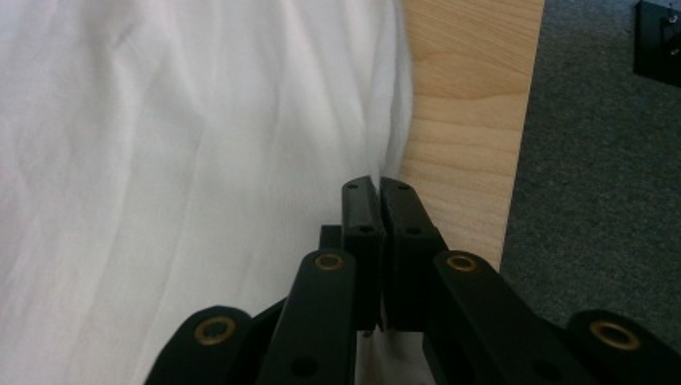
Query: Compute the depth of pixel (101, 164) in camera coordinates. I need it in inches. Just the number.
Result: 5.3
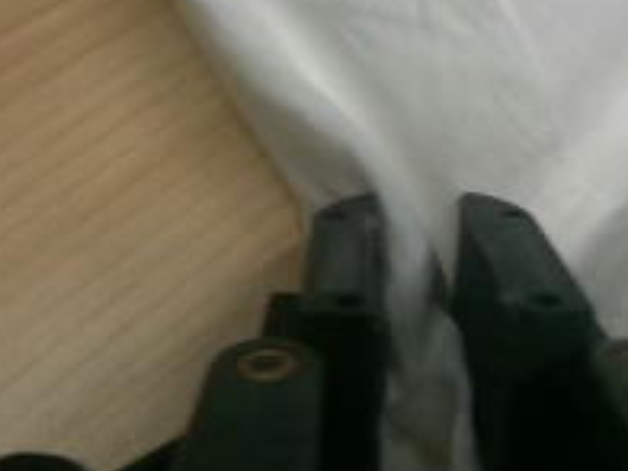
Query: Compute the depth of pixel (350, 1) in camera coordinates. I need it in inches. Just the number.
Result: 5.0
